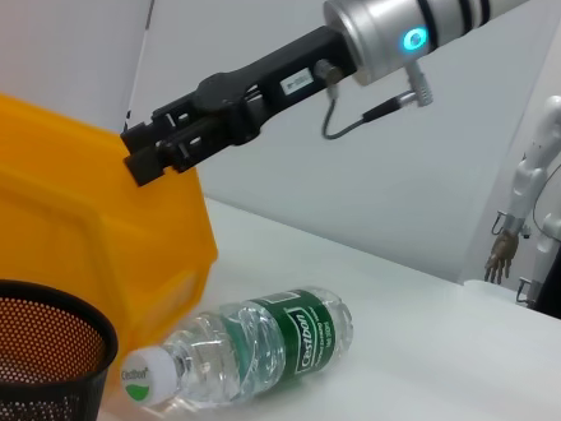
Q1. distance camera the surface at [455, 59]
Measure in centimeters. No need to be exact. Use a full sentence.
A1. From the viewpoint of this photo, the surface at [455, 59] is 79 centimeters away.

Q2. Need to know the nearer one: the bin at pixel [7, 209] or the surface at [467, 406]. Use a full sentence.
A2. Of the bin at pixel [7, 209] and the surface at [467, 406], the camera is closer to the bin at pixel [7, 209].

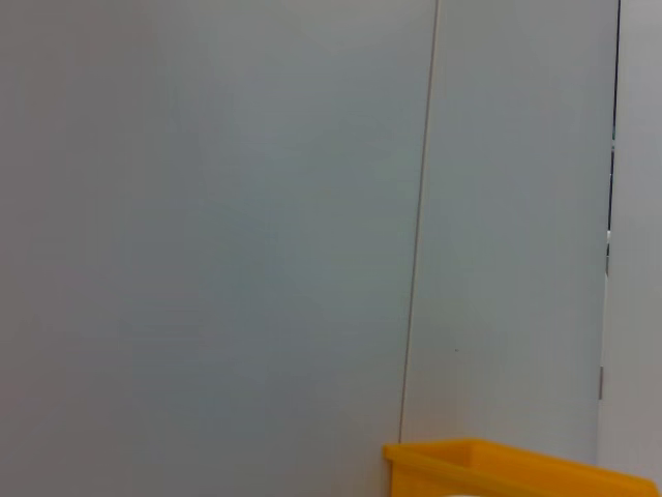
Q3. distance camera the surface at [606, 351]
Measure in centimeters. No need to be exact. Use a full sentence.
A3. From the viewpoint of this photo, the surface at [606, 351] is 87 centimeters away.

Q4. Need to know the nearer one: the surface at [422, 324] or the surface at [93, 281]. Use a full sentence.
A4. Of the surface at [422, 324] and the surface at [93, 281], the camera is closer to the surface at [93, 281].

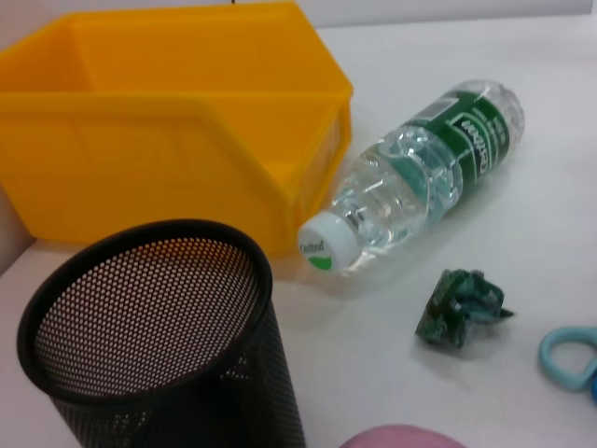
Q5. distance camera the green plastic wad at pixel [459, 305]
Measure in centimeters. No need to be exact. Use a full sentence.
A5. From the viewpoint of this photo, the green plastic wad at pixel [459, 305] is 27 centimeters away.

Q6. Need to know the nearer one: the yellow trash can at pixel [168, 140] or the surface at [467, 51]. Use a full sentence.
A6. Of the yellow trash can at pixel [168, 140] and the surface at [467, 51], the camera is closer to the yellow trash can at pixel [168, 140].

